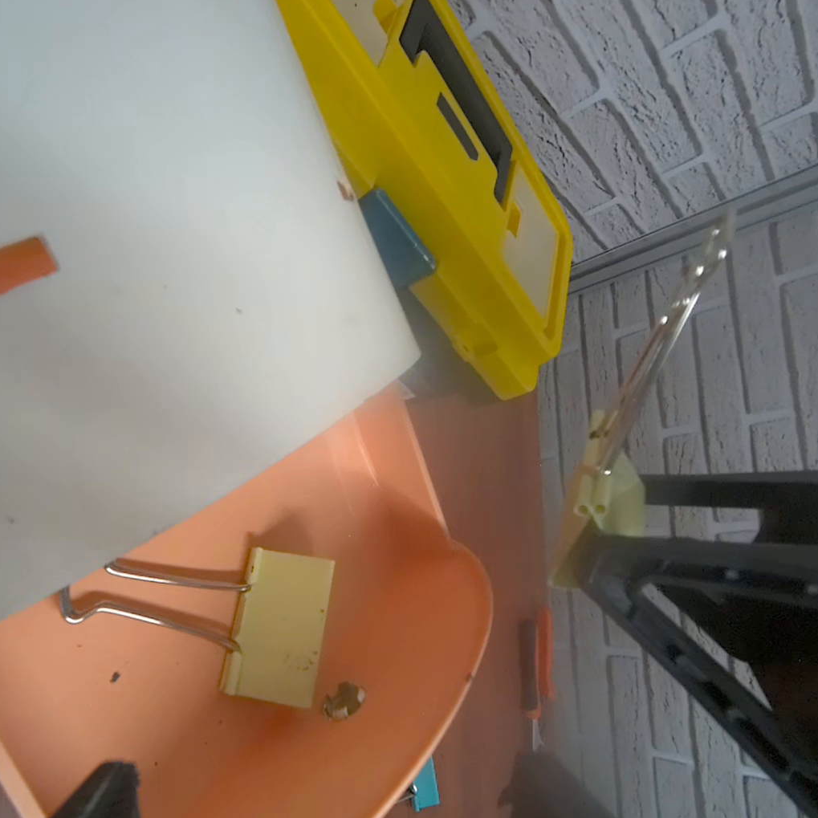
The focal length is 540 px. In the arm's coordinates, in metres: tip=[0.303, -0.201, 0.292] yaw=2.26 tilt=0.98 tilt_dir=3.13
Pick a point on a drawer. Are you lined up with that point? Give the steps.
Drawer: at (239, 799)
Spot straight below the gripper: (101, 691)
Offset right in the picture ≈ 0.039 m
Offset up in the picture ≈ -0.034 m
Picture right, in the arm's axes = (cos(yaw), sin(yaw)) = (cos(2.26), sin(2.26)) = (-0.636, 0.772)
Picture up, in the arm's axes = (-sin(yaw), cos(yaw)) = (-0.772, -0.636)
Move = offset right · picture right + offset up · picture up = 0.039 · (-0.636, 0.772) + (-0.034) · (-0.772, -0.636) = (0.001, 0.052) m
Goal = tip + move = (0.303, -0.201) + (0.001, 0.052) = (0.304, -0.149) m
Length of the move = √(0.001² + 0.052²) = 0.052 m
Lined up (within 0.02 m)? 0.052 ≥ 0.02, so no
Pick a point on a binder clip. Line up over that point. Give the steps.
Binder clip: at (278, 624)
Spot straight below the gripper: (101, 691)
Offset right in the picture ≈ 0.058 m
Offset up in the picture ≈ 0.017 m
Picture right, in the arm's axes = (cos(yaw), sin(yaw)) = (cos(2.26), sin(2.26)) = (-0.636, 0.772)
Picture up, in the arm's axes = (-sin(yaw), cos(yaw)) = (-0.772, -0.636)
Move = offset right · picture right + offset up · picture up = 0.058 · (-0.636, 0.772) + 0.017 · (-0.772, -0.636) = (-0.050, 0.034) m
Goal = tip + move = (0.303, -0.201) + (-0.050, 0.034) = (0.253, -0.167) m
Length of the move = √((-0.050)² + 0.034²) = 0.060 m
Already lined up (within 0.02 m)? 0.060 ≥ 0.02, so no
